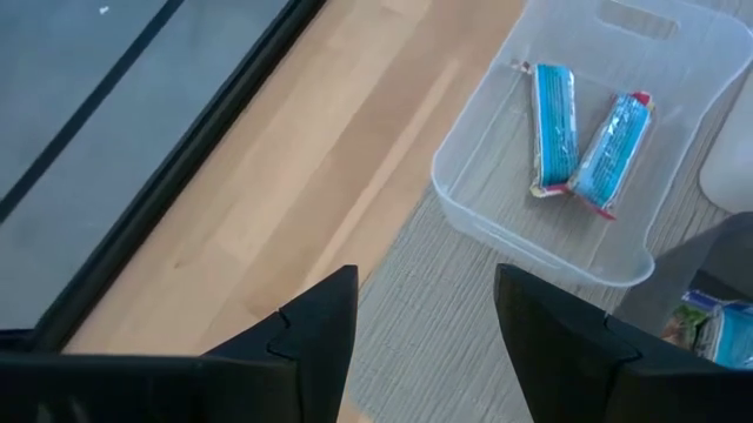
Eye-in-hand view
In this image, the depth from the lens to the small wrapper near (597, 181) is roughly 11 inches.
